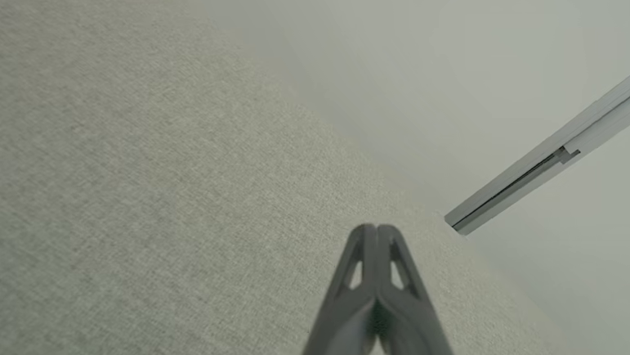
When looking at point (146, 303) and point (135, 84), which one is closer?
point (146, 303)

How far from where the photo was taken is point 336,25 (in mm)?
674

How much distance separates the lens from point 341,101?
72.5 centimetres

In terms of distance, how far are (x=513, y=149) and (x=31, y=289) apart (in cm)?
67.6

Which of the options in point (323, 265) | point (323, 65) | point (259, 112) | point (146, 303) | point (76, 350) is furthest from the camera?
point (323, 65)

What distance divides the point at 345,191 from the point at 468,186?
46.0cm

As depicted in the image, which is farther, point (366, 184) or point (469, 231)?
point (469, 231)

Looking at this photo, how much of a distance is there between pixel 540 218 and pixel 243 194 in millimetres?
643

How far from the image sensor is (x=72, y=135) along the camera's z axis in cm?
21.6

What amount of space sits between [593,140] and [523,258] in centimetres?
26.6

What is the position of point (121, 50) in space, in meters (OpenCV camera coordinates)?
(-0.123, -0.081, 0.287)

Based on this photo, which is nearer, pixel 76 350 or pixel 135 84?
pixel 76 350

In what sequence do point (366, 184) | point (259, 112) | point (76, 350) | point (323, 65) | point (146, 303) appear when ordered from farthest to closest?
point (323, 65) > point (366, 184) > point (259, 112) > point (146, 303) > point (76, 350)

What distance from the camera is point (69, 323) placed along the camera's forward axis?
0.159m

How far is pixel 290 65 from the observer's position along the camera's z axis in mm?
727

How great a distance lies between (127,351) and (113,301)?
2.2 cm

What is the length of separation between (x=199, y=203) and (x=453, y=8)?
53.6 centimetres

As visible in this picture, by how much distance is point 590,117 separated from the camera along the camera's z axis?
595 mm

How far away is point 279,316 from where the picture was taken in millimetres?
209

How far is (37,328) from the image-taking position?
153mm

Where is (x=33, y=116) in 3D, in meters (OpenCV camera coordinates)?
(-0.130, -0.028, 0.211)

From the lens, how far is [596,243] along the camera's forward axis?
2.218 ft

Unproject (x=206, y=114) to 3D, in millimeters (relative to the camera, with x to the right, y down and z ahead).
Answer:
(-72, -42, 291)
